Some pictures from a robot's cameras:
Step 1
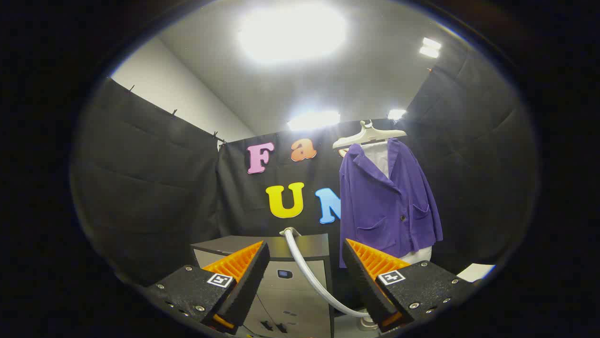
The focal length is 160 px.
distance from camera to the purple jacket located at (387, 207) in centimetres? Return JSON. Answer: {"result_cm": 51.6}
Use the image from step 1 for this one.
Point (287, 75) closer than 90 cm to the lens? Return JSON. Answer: {"result": false}
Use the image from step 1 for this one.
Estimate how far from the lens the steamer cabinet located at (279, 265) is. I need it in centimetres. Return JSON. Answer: {"result_cm": 33.3}
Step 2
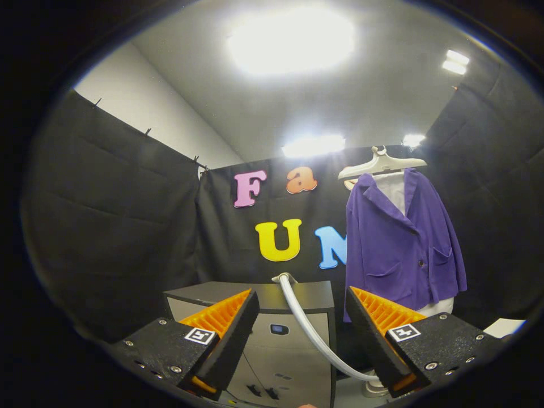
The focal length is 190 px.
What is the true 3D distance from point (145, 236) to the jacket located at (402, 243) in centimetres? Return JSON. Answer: {"result_cm": 124.2}
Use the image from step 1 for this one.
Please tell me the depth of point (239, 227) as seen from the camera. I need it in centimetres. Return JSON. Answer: {"result_cm": 108.1}
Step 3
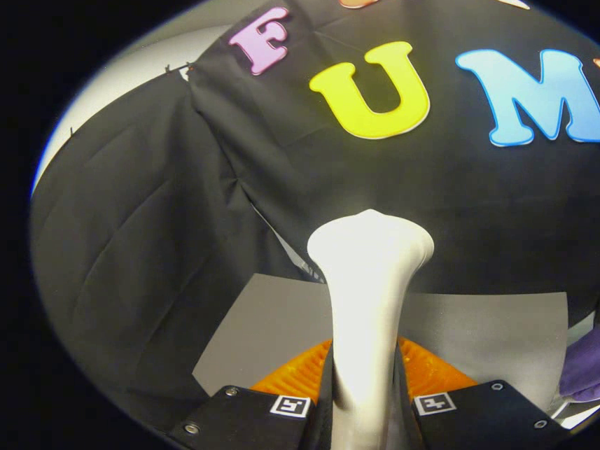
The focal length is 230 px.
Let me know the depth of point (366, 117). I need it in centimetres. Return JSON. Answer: {"result_cm": 55.1}
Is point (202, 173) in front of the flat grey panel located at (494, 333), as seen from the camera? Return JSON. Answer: {"result": false}
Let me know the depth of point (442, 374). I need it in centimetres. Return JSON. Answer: {"result_cm": 7.0}
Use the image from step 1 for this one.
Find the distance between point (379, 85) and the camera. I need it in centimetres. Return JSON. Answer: {"result_cm": 202.5}
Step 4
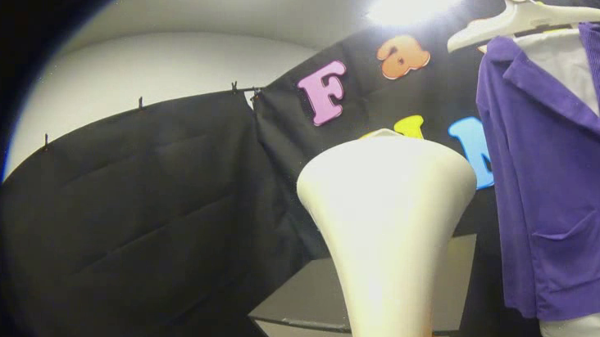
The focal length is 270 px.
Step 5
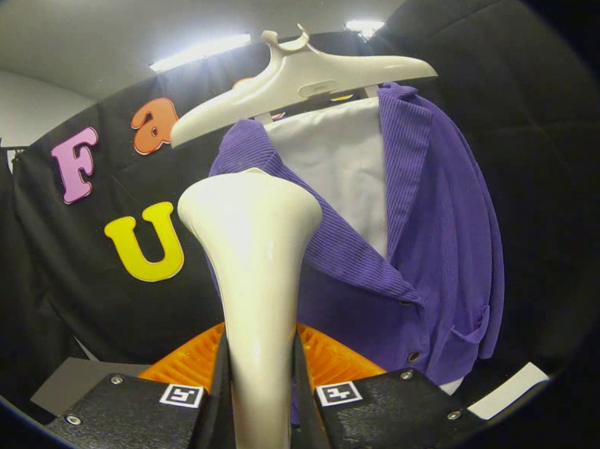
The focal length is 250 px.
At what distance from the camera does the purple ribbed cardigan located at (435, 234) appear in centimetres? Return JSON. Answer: {"result_cm": 25.0}
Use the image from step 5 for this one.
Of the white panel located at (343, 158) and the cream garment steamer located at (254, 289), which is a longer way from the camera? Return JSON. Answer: {"result": "white panel"}
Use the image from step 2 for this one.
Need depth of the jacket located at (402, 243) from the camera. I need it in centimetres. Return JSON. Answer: {"result_cm": 46.9}
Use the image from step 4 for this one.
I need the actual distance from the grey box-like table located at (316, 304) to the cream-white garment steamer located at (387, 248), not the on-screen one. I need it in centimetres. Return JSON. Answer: {"result_cm": 46.4}
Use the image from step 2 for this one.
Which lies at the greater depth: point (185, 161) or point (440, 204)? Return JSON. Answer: {"result": "point (185, 161)"}
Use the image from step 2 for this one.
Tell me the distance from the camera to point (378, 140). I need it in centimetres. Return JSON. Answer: {"result_cm": 272.3}
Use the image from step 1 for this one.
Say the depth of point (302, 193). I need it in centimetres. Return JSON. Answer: {"result_cm": 117.7}
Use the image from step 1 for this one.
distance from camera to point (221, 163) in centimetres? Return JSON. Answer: {"result_cm": 129.2}
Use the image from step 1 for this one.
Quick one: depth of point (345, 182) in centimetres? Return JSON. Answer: {"result_cm": 61.2}
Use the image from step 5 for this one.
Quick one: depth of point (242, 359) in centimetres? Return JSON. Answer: {"result_cm": 10.1}
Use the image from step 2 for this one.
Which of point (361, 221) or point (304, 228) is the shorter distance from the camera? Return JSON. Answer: {"result": "point (361, 221)"}
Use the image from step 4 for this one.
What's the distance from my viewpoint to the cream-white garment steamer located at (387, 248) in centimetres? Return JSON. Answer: {"result_cm": 10.4}
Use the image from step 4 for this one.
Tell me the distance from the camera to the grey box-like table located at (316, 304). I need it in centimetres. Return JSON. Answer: {"result_cm": 47.9}
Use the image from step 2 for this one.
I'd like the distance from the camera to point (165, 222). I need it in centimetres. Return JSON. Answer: {"result_cm": 105.6}
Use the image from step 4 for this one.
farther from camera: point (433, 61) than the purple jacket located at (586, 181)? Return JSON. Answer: {"result": true}
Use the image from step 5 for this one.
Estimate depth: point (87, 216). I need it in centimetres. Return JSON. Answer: {"result_cm": 69.5}
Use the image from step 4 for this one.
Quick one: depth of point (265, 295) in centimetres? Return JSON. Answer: {"result_cm": 110.5}
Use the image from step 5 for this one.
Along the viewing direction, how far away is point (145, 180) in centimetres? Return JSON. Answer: {"result_cm": 73.9}
